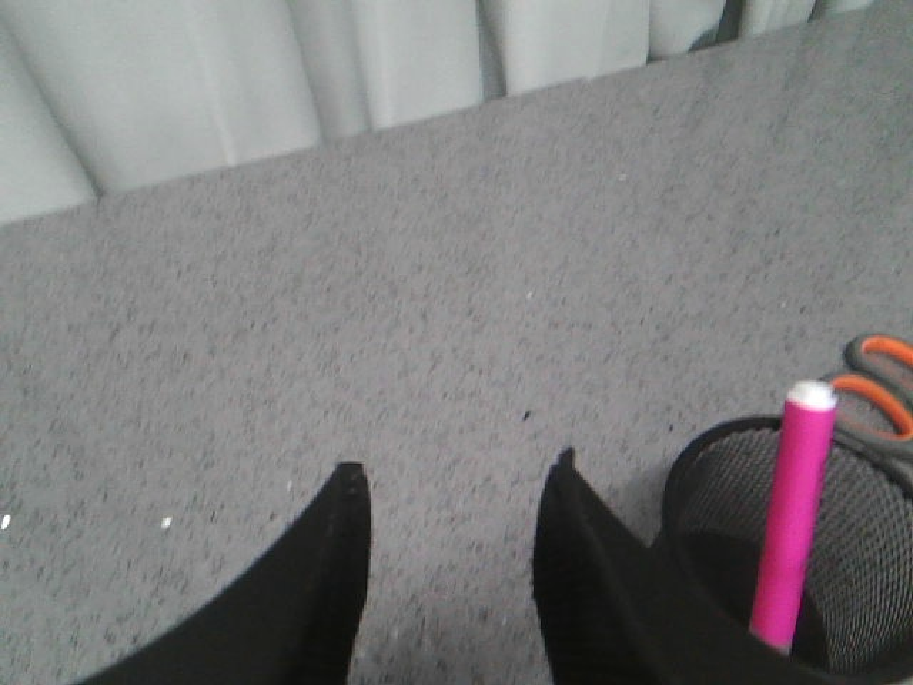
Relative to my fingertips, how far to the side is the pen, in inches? right: 4.6
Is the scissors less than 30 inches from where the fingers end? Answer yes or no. yes
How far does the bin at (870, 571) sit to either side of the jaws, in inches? right: 6.0
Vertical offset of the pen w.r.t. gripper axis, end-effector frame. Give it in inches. down: 3.1
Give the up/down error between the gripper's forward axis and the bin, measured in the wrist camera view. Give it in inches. down: 4.1
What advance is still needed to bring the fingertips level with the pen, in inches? 4.0
